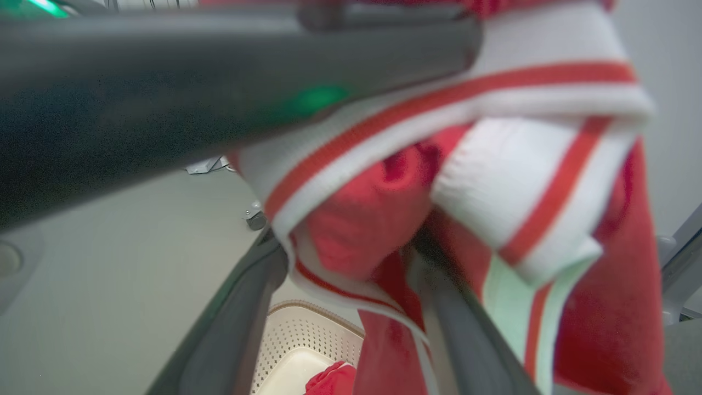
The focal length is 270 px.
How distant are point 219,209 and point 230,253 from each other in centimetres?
22.1

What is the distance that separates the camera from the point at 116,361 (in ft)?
1.78

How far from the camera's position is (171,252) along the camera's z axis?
30.93 inches

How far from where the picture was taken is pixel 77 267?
28.88 inches

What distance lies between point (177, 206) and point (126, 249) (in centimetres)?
21.1

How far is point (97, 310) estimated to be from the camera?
633mm

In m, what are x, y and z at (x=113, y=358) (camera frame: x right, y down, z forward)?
(-0.510, 0.351, 0.547)

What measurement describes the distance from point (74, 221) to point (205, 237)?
49.6cm

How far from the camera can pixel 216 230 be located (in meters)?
0.85

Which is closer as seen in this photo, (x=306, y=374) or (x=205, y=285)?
(x=306, y=374)

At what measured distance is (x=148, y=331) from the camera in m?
0.60

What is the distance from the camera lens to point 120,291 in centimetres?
67.8

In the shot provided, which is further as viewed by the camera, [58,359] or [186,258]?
[186,258]

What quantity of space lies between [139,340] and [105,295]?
19.6 centimetres

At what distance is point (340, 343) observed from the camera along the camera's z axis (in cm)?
47.4

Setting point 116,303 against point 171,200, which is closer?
point 116,303

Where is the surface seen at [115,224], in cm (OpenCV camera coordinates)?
(-78.9, 9.7, 87.8)

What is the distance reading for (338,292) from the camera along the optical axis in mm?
89

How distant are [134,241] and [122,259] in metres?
0.07

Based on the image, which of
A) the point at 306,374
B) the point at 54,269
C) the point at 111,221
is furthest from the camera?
the point at 111,221

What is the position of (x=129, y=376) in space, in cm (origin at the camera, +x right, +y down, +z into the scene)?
(-45.0, 37.0, 52.0)

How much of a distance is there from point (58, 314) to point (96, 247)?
0.23 metres

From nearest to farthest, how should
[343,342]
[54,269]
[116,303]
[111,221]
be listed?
[343,342]
[116,303]
[54,269]
[111,221]
